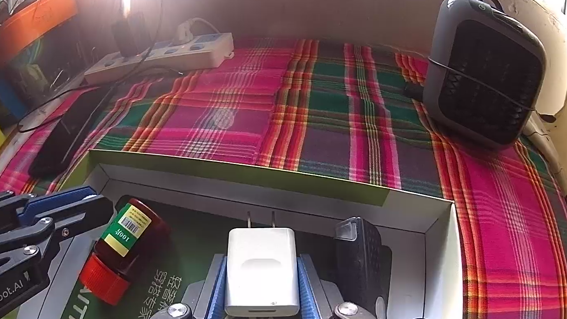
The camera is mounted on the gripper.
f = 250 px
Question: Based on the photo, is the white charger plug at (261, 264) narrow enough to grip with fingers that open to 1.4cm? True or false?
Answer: false

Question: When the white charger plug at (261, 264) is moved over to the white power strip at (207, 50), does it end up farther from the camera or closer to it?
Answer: farther

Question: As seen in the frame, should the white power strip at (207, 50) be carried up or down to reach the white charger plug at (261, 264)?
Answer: down

